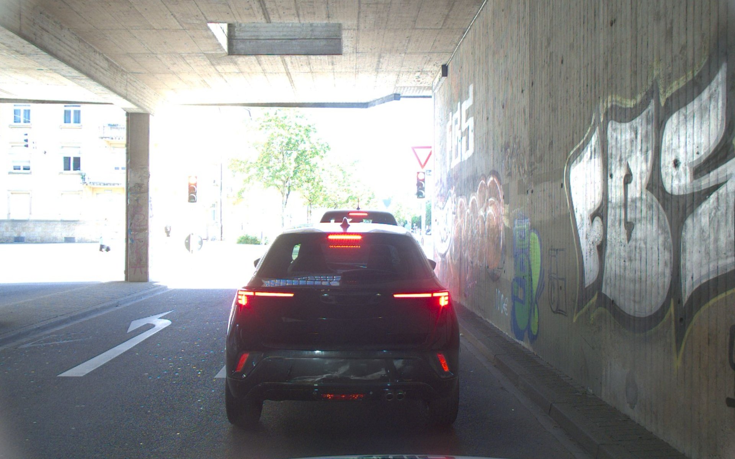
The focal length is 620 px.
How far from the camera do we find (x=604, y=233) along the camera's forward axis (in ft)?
17.7

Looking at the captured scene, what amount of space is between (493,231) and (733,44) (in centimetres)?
596

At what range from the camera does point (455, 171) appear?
1274cm

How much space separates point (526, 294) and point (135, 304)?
7.64 metres

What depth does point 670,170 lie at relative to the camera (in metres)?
4.26

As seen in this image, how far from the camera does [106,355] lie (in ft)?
23.6

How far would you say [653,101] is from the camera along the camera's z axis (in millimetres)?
4521

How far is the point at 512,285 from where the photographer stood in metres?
8.34

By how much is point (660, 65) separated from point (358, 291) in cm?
264

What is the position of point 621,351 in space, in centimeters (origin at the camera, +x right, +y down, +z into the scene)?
(202, 98, 503)

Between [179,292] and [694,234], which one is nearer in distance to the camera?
[694,234]

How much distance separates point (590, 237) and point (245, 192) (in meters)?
54.6

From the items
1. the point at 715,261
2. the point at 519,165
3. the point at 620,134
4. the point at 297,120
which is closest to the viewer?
the point at 715,261

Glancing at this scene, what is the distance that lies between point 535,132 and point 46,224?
156 ft

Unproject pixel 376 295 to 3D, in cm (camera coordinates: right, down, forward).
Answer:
(2, 47, 430)

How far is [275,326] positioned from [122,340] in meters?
4.64

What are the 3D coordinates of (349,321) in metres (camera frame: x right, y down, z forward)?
(-0.17, 0.62, 4.21)

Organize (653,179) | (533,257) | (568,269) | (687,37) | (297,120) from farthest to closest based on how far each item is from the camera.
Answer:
(297,120), (533,257), (568,269), (653,179), (687,37)

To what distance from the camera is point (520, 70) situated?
7.97m

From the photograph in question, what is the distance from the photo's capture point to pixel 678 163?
4179 mm

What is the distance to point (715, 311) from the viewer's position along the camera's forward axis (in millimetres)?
3740

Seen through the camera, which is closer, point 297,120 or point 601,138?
point 601,138

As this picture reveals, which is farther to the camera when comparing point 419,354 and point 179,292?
point 179,292
